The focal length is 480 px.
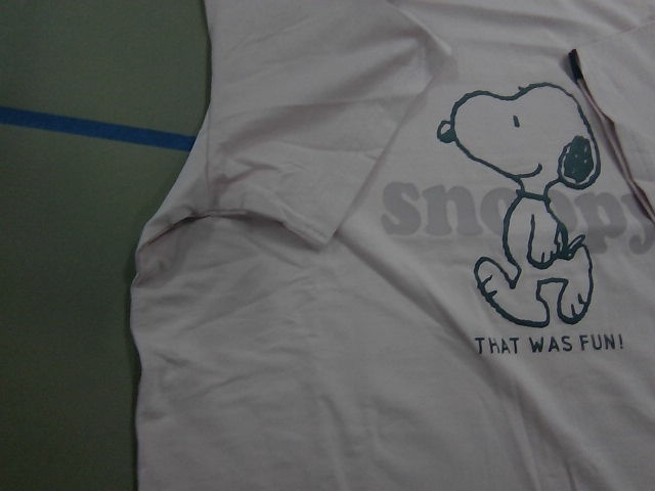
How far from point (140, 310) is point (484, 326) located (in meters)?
0.203

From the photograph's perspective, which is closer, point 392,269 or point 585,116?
point 392,269

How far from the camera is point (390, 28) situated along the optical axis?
0.321 meters

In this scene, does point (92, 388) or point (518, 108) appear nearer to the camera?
point (92, 388)

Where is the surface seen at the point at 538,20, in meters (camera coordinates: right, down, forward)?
(0.154, -0.166, 0.347)

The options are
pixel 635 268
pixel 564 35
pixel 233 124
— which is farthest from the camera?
pixel 564 35

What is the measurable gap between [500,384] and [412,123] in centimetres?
17.3

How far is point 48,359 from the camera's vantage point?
249 mm

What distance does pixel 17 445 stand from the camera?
24.0 cm

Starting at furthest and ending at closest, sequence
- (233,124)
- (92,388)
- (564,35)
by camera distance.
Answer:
(564,35) > (233,124) > (92,388)

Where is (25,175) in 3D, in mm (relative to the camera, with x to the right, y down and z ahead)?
(-167, -40, 262)

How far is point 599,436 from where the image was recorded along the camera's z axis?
297 millimetres

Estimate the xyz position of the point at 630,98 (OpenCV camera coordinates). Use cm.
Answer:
(22.4, -11.1, 35.0)

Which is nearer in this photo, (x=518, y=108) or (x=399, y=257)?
(x=399, y=257)

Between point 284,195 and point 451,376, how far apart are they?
148mm

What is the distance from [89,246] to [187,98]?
0.104 meters

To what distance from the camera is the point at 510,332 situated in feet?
0.976

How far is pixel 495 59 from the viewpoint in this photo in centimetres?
33.3

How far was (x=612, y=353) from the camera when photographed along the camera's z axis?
309 mm

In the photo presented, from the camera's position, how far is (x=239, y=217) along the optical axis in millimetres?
281

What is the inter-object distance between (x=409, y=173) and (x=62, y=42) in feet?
0.727

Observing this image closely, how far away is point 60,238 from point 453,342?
23.3 centimetres

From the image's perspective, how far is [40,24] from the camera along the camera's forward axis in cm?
27.7
